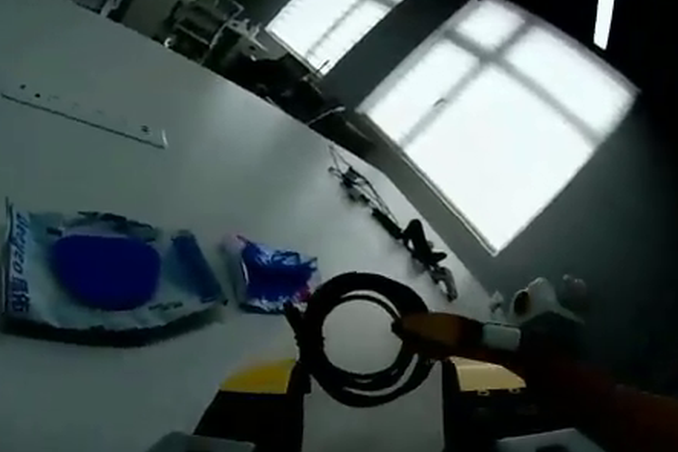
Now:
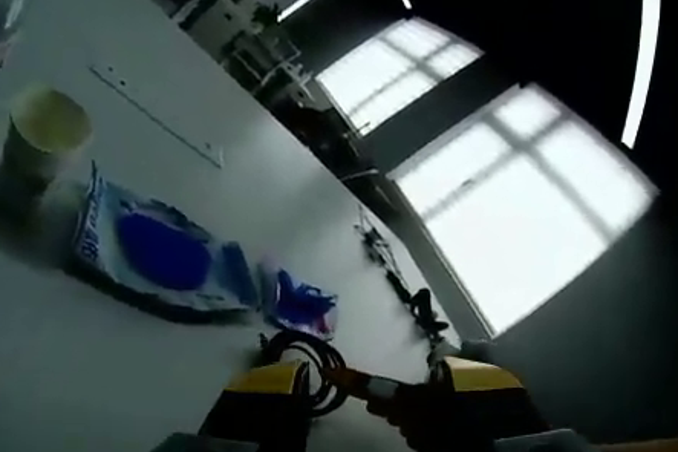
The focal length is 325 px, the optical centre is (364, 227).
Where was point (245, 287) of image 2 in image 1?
[205, 281]
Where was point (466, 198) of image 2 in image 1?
[440, 117]
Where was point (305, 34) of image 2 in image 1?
out of view
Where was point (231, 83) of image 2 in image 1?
[174, 57]
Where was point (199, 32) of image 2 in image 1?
[134, 16]
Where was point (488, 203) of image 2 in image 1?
[465, 119]
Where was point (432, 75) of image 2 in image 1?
[384, 2]
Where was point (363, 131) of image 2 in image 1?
[323, 70]
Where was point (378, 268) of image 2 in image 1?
[362, 208]
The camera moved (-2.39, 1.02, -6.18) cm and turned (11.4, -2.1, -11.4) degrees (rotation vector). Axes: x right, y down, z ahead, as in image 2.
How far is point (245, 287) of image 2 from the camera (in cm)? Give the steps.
In image 1: (205, 281)
Lens distortion: too large to triangulate
Estimated depth ≈ 33.8 cm
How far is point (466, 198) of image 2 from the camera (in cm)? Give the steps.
In image 1: (440, 117)
Lens distortion: small
Without the rotation = (440, 117) rotated by (-11.4, 2.1, 11.4) degrees = (463, 202)
Disparity in y = 202 - 198 = 4 px, too small to triangulate
Estimated depth ≈ 254.7 cm
